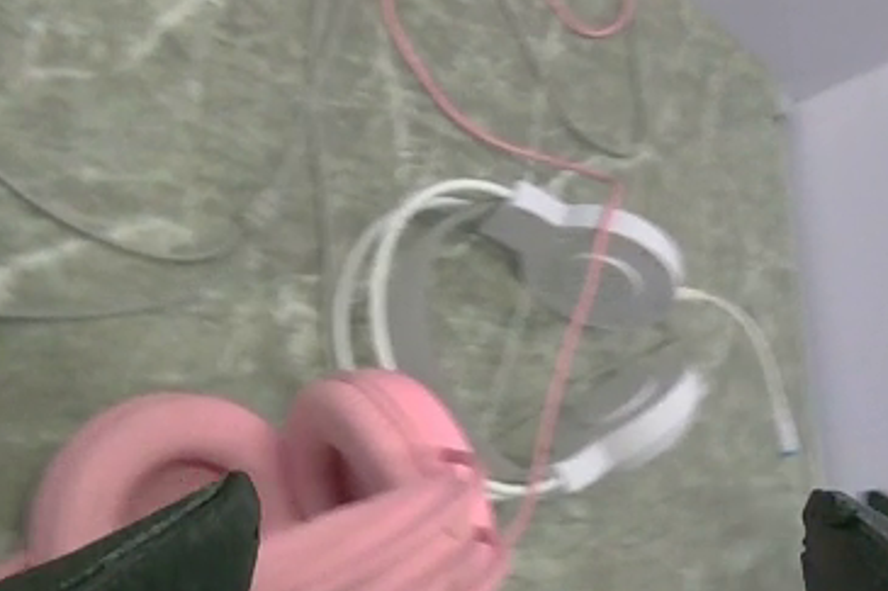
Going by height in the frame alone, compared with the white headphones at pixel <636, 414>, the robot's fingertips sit lower.
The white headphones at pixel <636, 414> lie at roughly 54.5 cm from the camera.
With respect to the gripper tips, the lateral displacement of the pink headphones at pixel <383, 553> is 4.6 cm left.
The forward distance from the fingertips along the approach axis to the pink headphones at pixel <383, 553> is 5.4 cm.
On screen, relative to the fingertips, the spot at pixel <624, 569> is lower.
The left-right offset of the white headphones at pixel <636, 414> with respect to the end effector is 4.3 cm right.
